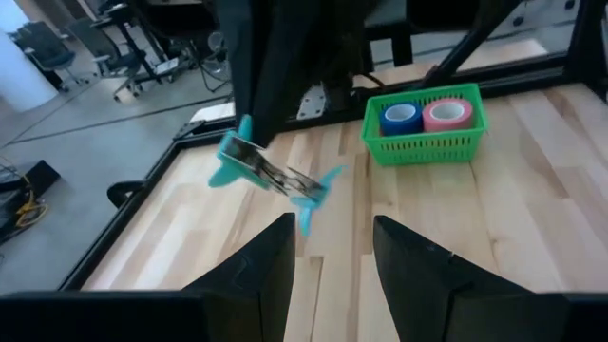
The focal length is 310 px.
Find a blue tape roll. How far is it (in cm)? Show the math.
Location: (402, 114)
Edges: (380, 120), (422, 116)
Size in the image = √((422 − 380)² + (120 − 116)²) = 42 px
Actual size ≈ 5.7 cm
Depth = focal length × actual size / size in the image = 310 × 5.7 / 42 = 42.1 cm
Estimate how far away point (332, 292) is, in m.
0.327
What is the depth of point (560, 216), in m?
0.316
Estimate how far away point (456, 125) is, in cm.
39.7
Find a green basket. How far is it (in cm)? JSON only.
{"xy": [448, 146], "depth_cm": 40.1}
